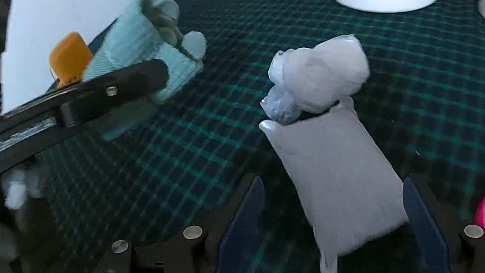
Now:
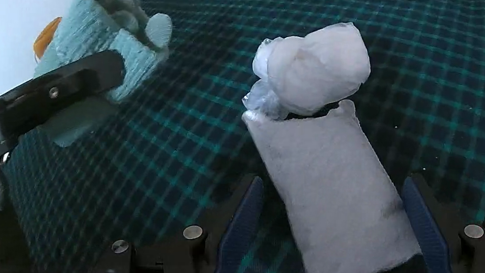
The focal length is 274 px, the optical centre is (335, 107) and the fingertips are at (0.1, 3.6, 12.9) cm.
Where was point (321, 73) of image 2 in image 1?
[329, 75]
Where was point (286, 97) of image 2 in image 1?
[300, 96]
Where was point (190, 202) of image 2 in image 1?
[216, 191]
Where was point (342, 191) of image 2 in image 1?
[348, 179]
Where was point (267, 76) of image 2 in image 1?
[283, 81]
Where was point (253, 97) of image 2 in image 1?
[270, 100]
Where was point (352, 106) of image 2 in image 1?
[353, 105]
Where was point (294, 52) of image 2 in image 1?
[305, 60]
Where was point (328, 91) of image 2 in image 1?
[335, 90]
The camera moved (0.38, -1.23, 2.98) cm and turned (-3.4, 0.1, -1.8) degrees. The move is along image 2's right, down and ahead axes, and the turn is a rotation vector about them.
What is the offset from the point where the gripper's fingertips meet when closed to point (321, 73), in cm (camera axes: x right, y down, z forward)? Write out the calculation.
Match in image 1: (329, 75)
Lens distortion: small
Corrected for the turn = (329, 75) rotated by (3.4, -0.1, 1.8) degrees = (330, 58)
Shift in y = 58 - 73 = -15 px
Pixels from centre = 58 - 107 = -49 px
Depth = (focal length * move down - pixels from centre * move ahead) / shift = (274 * (-1.23) - (-49) * 2.98) / (-15) = (-337.02 - (-146.02)) / (-15) = -191 / (-15) = 12.7 cm
Right of the camera = (x - centre x) * depth / focal length = (321 - 335) * 12.7 / 274 = -0.6 cm
Down from the camera = (y - centre y) * depth / focal length = (73 - 107) * 12.7 / 274 = -1.6 cm
From the fingertips = (right, down, depth) - fingertips = (-0.6, -1.6, 12.7) - (0.1, 3.6, 12.9) = (-0.7, -5.2, -0.2) cm
Between the fingers? no
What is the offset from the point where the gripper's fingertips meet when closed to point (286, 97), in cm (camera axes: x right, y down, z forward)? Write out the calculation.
Match in image 1: (300, 96)
Lens distortion: too large to triangulate
Depth ≈ 14.7 cm
Right of the camera = (x - centre x) * depth / focal length = (286 - 335) * 14.7 / 274 = -2.6 cm
Down from the camera = (y - centre y) * depth / focal length = (97 - 107) * 14.7 / 274 = -0.5 cm
From the fingertips = (right, down, depth) - fingertips = (-2.6, -0.5, 14.7) - (0.1, 3.6, 12.9) = (-2.7, -4.1, 1.8) cm
Between the fingers? no
